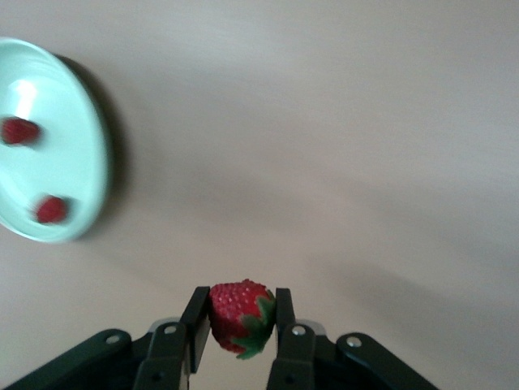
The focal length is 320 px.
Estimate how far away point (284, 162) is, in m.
0.259
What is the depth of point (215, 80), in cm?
26.2
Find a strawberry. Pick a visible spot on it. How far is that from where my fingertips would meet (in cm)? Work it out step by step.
Where the fingertips would meet: at (242, 317), depth ≈ 16.4 cm
Strawberry: at (240, 318), depth ≈ 13.1 cm
Forward = object depth − fingertip depth = 13.1 − 16.4 = -3.3 cm
Right of the fingertips ≈ 0.1 cm
Down from the fingertips ≈ -1.2 cm
Distance = √(forward² + right² + down²) = √((-3.3)² + 0.1² + (-1.2)²) = 3.5 cm
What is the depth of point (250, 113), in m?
0.259
